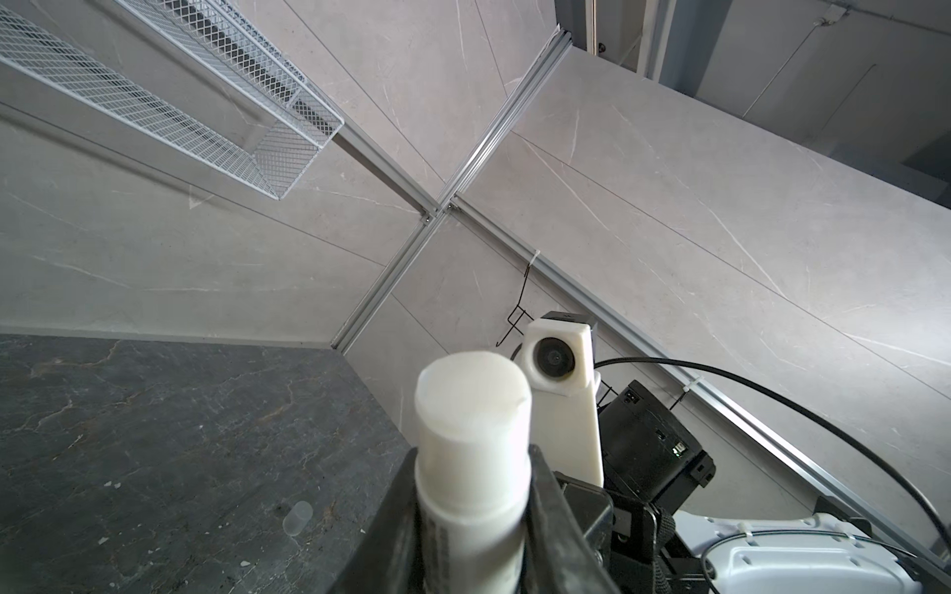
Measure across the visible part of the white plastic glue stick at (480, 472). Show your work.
Real span ≈ 2.4 cm
Edge pixels: (415, 472), (530, 472)
Apparent span = 530 - 415 = 115 px
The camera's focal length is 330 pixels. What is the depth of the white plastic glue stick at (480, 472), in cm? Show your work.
Distance from the camera = focal length · real span / apparent span = 330 · 2.4 / 115 = 6.9 cm
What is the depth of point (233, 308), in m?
0.60
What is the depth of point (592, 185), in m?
0.76
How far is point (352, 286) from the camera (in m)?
0.81
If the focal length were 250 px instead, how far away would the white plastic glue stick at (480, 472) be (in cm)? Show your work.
Distance from the camera = focal length · real span / apparent span = 250 · 2.4 / 115 = 5.2 cm
